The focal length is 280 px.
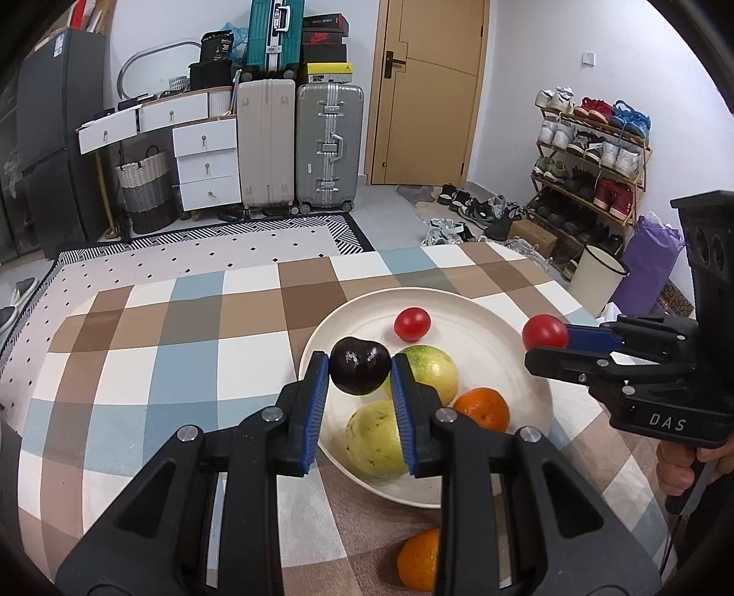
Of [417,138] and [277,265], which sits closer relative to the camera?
[277,265]

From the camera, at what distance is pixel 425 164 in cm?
209.3

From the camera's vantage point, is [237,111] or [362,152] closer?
[237,111]

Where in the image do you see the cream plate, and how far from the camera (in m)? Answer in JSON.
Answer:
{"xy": [510, 334], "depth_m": 0.230}

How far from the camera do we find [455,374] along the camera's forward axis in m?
0.172

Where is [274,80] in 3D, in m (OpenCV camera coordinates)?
(-0.411, -1.001, 1.057)

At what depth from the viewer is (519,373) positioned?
8.25 inches

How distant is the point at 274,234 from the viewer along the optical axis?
1.320 metres

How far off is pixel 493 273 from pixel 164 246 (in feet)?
4.702

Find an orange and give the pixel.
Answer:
(420, 560)

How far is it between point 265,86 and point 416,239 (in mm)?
1097

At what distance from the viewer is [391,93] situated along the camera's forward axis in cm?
166.1

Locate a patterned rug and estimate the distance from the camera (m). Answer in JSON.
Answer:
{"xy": [230, 250], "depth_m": 1.175}

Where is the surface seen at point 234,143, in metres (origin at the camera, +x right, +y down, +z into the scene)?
(-0.625, -0.718, 1.186)

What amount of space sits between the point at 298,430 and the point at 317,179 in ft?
4.925

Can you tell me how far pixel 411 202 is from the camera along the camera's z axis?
1813 mm

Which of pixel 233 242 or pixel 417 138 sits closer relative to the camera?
pixel 233 242

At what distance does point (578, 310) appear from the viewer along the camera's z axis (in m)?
0.303

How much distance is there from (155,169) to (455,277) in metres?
1.581

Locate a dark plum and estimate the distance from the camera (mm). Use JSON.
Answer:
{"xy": [360, 372], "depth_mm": 113}

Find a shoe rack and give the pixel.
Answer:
(598, 166)

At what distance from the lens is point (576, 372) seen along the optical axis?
0.361 feet

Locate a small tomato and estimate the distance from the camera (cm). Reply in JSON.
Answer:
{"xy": [412, 324], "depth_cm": 22.9}
